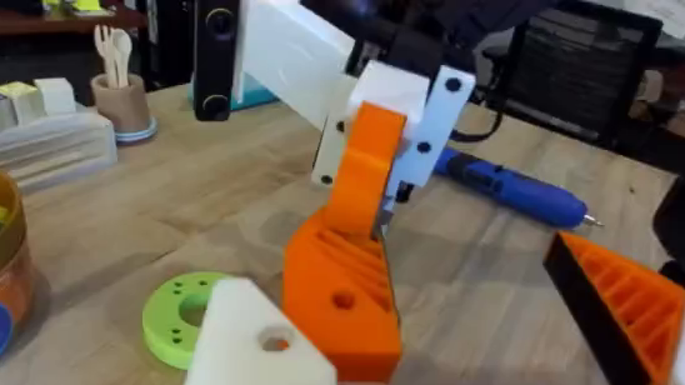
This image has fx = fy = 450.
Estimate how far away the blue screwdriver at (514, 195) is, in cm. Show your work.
Actual size: about 4.4 cm
Opposite edges: (510, 207), (523, 174)
Size in pixels = sqrt((523 - 510)^2 + (207 - 174)^2) = 35 px
Distance = focal length * actual size / size in pixels = 450 * 4.4 / 35 = 56.6 cm
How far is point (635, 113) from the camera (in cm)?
167.3
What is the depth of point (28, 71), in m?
2.658
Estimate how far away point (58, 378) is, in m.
0.303
